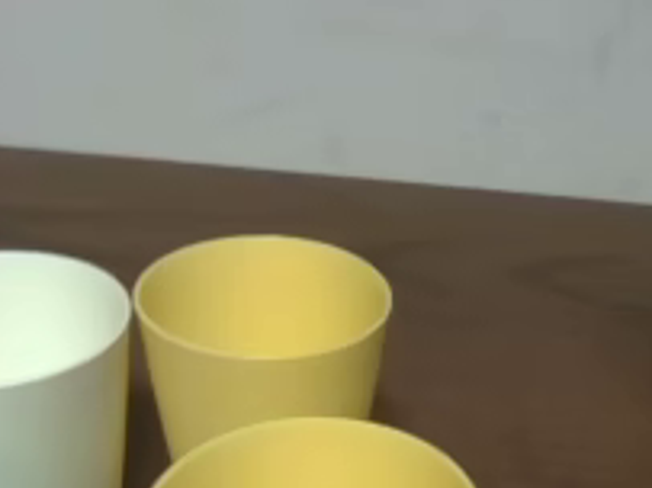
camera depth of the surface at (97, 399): 30.7 centimeters.
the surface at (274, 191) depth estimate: 60.1 centimeters.
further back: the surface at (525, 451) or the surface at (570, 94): The surface at (570, 94).
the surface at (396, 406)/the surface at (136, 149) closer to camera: The surface at (396, 406).
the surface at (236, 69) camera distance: 59.8 centimeters.
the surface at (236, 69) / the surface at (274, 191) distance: 6.8 centimeters.
